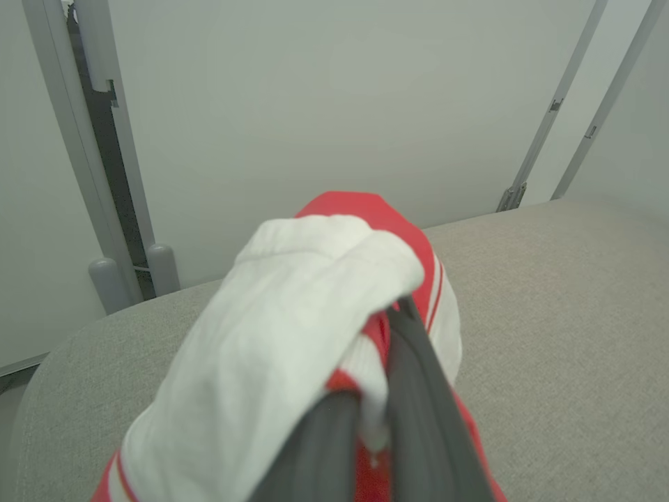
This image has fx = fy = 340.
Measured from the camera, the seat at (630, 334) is 34.1 centimeters away.
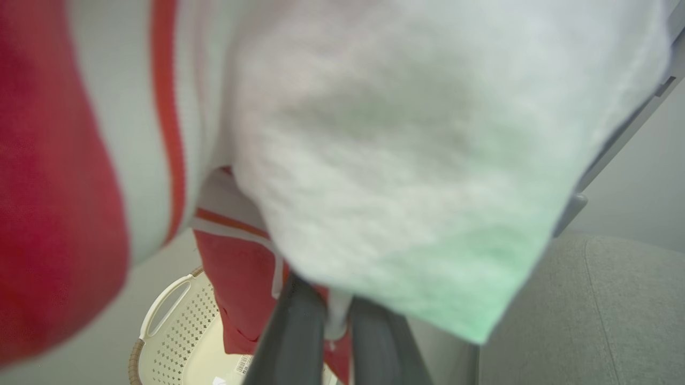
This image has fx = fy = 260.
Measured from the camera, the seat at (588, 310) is 27.1 centimeters away.
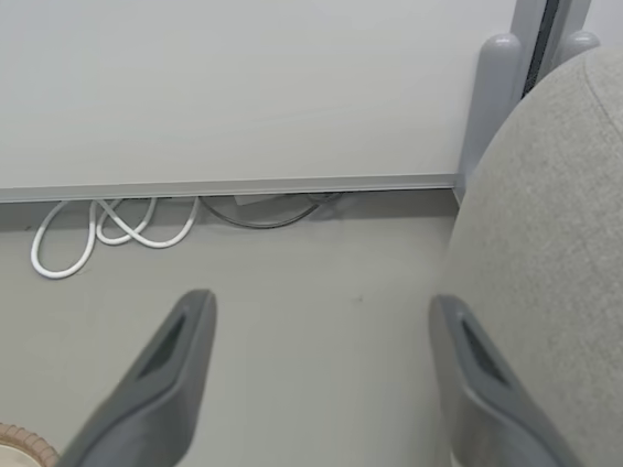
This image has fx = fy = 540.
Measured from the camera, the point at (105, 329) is 57.4 centimeters away.
